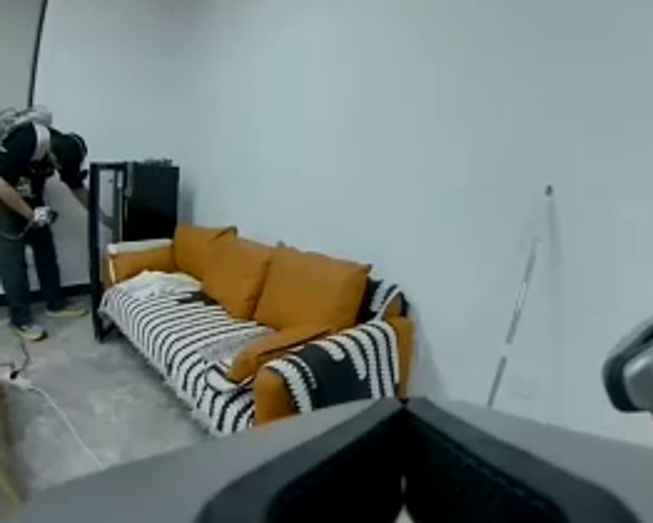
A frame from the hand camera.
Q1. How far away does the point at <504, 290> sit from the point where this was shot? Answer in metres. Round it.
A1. Looks like 1.23 metres.

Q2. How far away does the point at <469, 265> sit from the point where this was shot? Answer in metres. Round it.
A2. Looks like 1.31 metres.

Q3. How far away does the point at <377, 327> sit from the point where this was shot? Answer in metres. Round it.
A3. Looks like 1.31 metres.

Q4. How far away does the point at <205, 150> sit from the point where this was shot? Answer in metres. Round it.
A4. Looks like 2.56 metres.

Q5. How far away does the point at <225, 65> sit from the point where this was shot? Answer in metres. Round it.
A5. Looks like 2.30 metres.

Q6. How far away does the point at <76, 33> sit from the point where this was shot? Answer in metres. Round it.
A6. Looks like 2.38 metres.

